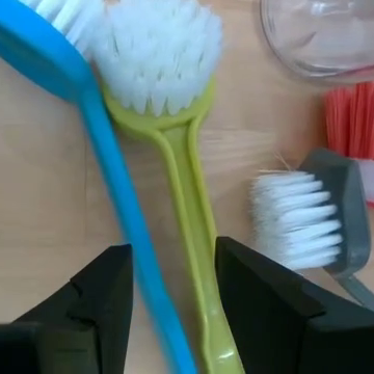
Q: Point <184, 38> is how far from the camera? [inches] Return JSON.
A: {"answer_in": 4.0}
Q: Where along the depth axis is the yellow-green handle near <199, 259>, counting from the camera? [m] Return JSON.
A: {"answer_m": 0.126}
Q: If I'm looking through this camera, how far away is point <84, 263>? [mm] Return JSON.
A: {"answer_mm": 134}
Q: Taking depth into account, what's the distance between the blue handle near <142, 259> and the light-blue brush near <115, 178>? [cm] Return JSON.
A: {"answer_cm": 3.1}
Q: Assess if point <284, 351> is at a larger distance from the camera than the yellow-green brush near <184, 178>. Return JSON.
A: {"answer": false}
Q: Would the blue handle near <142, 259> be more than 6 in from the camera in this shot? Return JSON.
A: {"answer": false}
